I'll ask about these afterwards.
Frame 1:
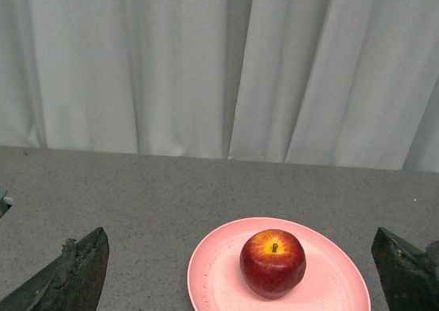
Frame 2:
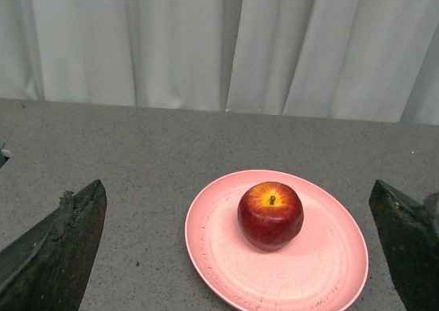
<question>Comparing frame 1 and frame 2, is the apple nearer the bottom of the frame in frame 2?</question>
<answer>no</answer>
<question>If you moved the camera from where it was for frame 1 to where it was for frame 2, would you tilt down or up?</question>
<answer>down</answer>
